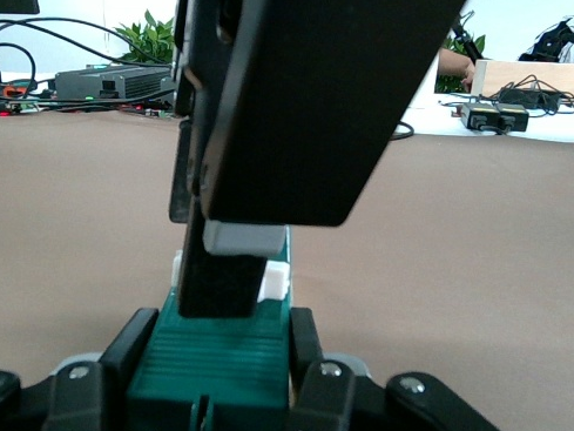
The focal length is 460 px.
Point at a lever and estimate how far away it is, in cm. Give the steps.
Pixel: (238, 240)
Endpoints: (202, 236), (283, 243)
Apparent span = √((283 - 202)² + (243 - 236)²) = 81 px
True span ≈ 2.2 cm
Depth = focal length · true span / apparent span = 460 · 2.2 / 81 = 12.5 cm
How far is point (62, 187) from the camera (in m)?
0.36
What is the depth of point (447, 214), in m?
0.33
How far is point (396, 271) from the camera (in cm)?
24.8
